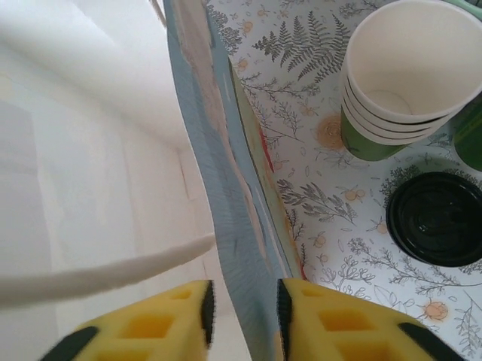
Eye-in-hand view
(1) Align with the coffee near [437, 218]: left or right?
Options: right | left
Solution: right
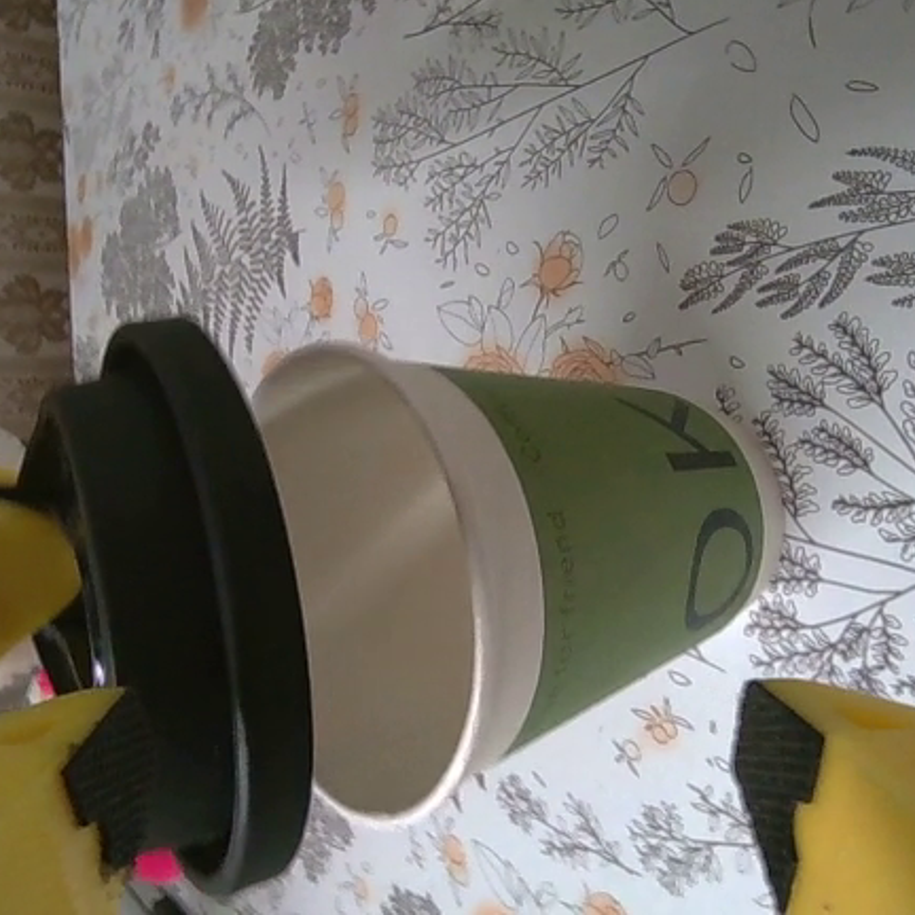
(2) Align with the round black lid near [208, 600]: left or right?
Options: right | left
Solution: left
